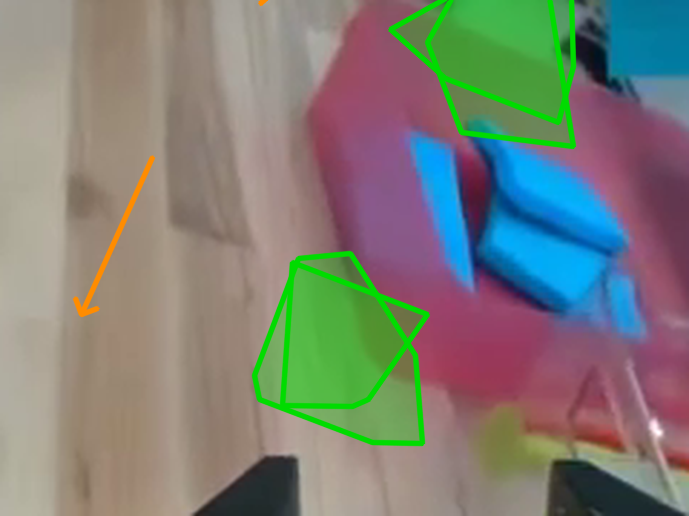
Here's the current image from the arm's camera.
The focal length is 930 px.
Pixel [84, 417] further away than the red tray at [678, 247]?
no
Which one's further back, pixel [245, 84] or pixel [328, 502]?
pixel [245, 84]
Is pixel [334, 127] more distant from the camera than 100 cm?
no
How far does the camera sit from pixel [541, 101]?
around 55.1 cm
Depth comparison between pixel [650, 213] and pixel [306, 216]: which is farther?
pixel [650, 213]
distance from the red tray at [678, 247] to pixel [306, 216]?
around 29.0 cm
